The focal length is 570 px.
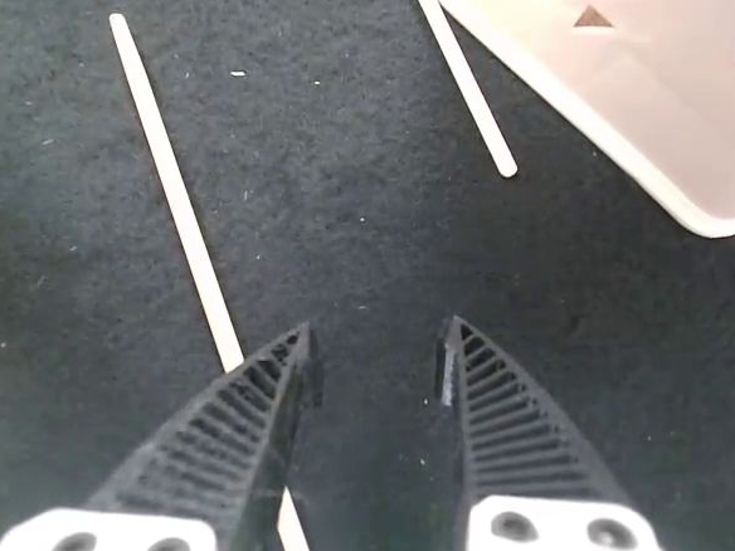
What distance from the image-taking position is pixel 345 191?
17.8 centimetres

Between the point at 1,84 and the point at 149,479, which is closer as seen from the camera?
the point at 149,479

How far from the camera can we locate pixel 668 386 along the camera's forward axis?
0.18 m

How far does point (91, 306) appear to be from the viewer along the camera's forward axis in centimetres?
15.8

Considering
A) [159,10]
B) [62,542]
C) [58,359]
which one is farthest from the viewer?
[159,10]

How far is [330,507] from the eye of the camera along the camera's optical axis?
15.5cm

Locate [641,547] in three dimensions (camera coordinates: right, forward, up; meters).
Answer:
(0.033, 0.070, -0.033)

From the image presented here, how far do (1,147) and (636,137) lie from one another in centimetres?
19.7

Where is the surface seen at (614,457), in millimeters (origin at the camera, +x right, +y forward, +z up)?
(72, 170, -53)

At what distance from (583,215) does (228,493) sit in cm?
14.8

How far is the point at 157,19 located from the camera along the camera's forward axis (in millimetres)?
183

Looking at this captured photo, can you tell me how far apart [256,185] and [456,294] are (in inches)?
2.75

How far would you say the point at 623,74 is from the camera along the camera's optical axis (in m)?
0.17

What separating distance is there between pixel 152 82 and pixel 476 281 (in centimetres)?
11.8

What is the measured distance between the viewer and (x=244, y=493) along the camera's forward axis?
0.08 metres

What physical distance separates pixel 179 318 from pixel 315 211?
51mm

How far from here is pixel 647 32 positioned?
159mm

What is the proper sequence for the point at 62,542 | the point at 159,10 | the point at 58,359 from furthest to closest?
the point at 159,10, the point at 58,359, the point at 62,542

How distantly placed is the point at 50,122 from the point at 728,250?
220mm

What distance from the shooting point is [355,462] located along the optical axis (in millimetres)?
159

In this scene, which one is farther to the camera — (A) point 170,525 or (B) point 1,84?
(B) point 1,84

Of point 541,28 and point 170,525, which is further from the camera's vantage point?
point 541,28

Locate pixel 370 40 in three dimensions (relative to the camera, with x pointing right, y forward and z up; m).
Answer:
(0.001, 0.193, 0.080)
